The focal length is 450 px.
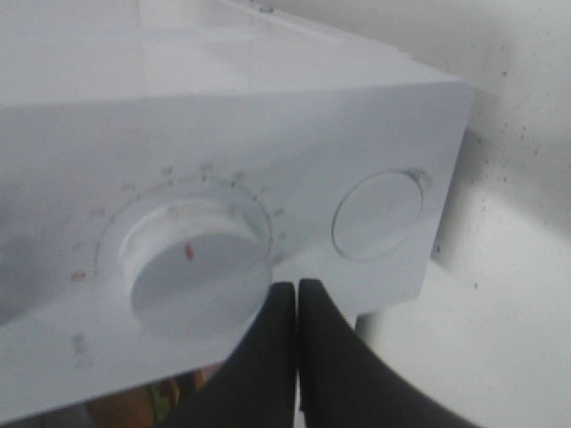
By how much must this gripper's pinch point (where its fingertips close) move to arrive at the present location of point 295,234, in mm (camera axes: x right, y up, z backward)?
(3, 20, -11)

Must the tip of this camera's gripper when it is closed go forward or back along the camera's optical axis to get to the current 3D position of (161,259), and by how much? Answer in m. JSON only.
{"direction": "back", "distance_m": 0.020}

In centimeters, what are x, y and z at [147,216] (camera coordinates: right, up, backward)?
(-3.3, -0.4, -10.8)

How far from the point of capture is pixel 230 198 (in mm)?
115

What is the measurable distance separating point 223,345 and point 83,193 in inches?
2.68

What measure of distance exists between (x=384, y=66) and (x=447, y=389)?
0.463ft

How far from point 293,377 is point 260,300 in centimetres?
2.9

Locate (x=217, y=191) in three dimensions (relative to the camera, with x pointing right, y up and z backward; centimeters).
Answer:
(-1.7, 0.2, -11.3)

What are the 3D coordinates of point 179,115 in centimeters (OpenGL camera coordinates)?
(-2.4, 1.9, -10.0)

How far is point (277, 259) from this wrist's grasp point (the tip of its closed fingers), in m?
0.02

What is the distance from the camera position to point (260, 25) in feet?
0.67

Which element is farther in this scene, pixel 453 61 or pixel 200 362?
pixel 453 61

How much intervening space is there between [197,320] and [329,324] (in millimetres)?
39

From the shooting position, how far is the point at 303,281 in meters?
0.12

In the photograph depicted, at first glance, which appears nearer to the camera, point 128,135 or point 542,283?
point 128,135

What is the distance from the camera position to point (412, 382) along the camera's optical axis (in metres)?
0.22

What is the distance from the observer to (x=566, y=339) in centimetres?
14.2

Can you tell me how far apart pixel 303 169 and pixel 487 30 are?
8.7 cm

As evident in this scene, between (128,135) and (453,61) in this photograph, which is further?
(453,61)

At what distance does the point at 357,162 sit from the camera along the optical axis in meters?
0.13

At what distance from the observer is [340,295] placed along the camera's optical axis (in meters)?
0.15

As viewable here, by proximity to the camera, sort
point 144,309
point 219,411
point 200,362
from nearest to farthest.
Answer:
point 219,411 < point 144,309 < point 200,362

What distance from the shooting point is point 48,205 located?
9.9 cm

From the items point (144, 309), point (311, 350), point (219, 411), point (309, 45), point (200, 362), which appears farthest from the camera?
point (309, 45)

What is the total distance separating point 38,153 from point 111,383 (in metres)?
0.07

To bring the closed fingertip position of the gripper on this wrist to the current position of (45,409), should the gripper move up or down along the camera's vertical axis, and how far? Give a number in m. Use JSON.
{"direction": "down", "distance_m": 0.029}

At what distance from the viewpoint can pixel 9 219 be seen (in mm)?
97
